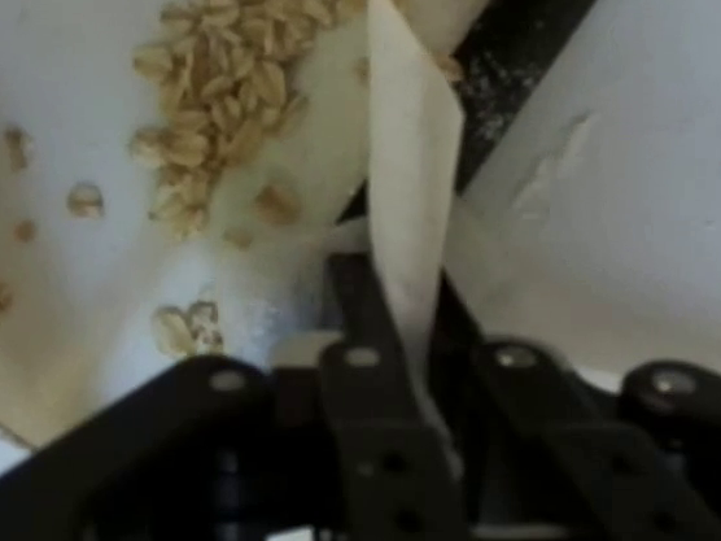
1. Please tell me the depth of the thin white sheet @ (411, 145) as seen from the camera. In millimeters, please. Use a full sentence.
In this image, the depth of the thin white sheet @ (411, 145) is roughly 161 mm.
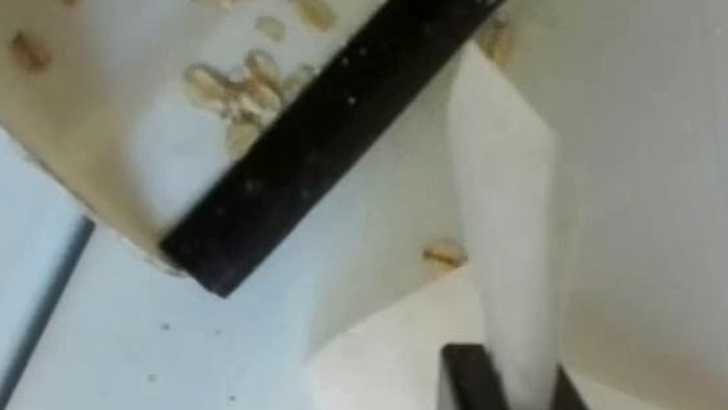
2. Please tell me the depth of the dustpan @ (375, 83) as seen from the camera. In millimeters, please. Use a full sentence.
In this image, the depth of the dustpan @ (375, 83) is roughly 199 mm.
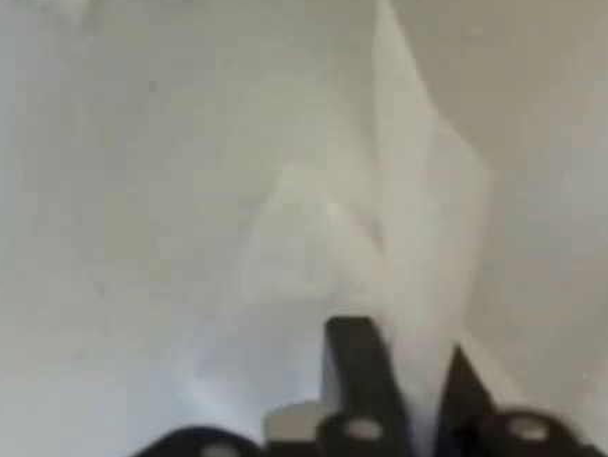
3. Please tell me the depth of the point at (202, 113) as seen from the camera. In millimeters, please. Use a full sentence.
In this image, the depth of the point at (202, 113) is roughly 151 mm.
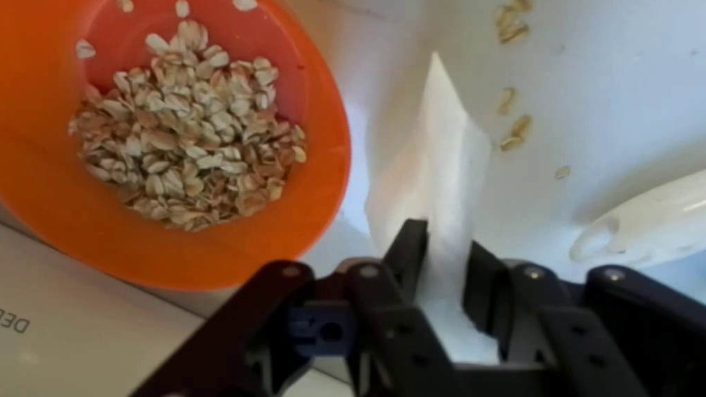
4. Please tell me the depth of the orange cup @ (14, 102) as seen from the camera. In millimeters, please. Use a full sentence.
In this image, the depth of the orange cup @ (14, 102) is roughly 169 mm.
